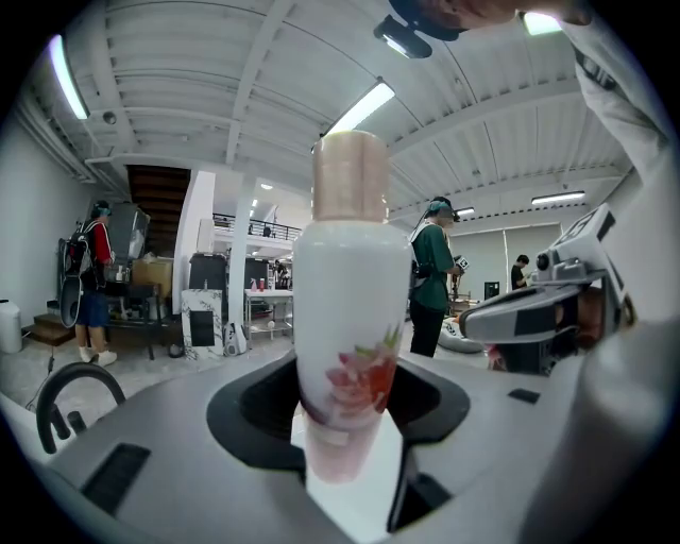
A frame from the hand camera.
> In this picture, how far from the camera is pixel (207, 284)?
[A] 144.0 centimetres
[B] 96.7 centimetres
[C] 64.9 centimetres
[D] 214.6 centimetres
D
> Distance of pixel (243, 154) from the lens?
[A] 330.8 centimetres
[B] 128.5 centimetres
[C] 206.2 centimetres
C
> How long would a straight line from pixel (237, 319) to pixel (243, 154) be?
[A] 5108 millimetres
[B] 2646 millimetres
B
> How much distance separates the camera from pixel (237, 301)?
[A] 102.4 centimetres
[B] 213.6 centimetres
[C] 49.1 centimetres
B
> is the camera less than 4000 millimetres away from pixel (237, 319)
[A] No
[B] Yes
B
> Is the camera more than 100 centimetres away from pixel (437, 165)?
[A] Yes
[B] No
A
